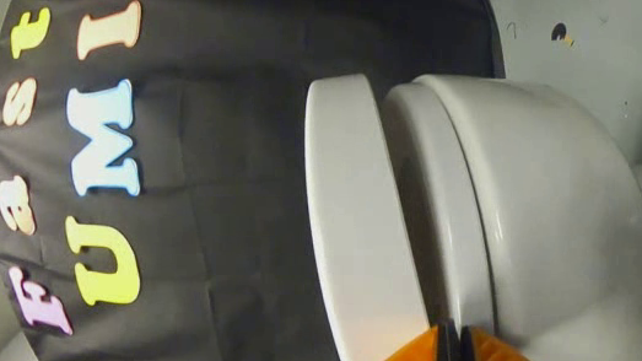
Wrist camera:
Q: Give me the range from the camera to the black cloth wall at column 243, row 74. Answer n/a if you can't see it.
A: 106.8cm
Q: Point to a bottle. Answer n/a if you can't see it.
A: n/a
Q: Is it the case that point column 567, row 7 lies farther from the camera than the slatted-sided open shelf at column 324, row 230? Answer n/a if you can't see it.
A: n/a
